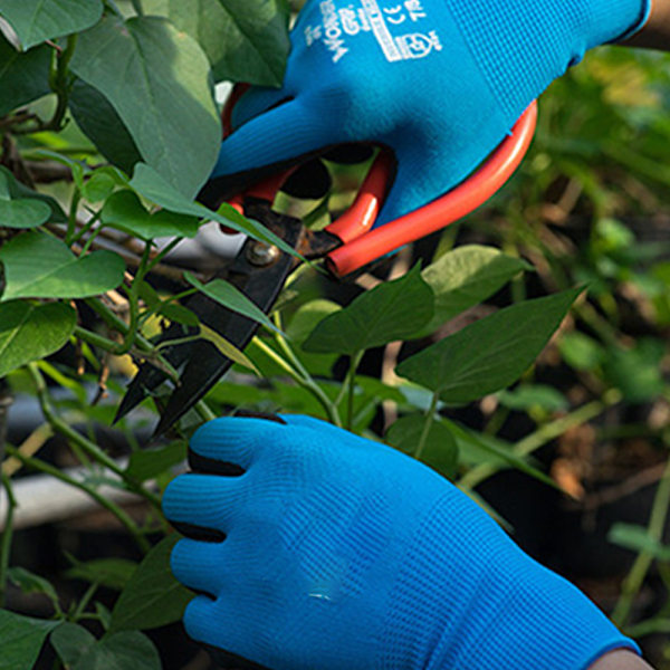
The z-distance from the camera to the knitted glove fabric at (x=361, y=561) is 19.4 inches.
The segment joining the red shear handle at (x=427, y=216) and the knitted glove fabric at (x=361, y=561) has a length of 5.8 inches.
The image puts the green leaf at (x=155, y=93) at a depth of 18.4 inches.
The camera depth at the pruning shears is 21.2 inches.
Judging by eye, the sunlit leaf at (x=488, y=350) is 21.1 inches from the camera.
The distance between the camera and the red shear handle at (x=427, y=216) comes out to 21.9 inches.
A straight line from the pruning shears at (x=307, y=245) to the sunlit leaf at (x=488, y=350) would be 3.3 inches long.
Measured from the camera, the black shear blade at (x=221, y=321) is 20.0 inches away.
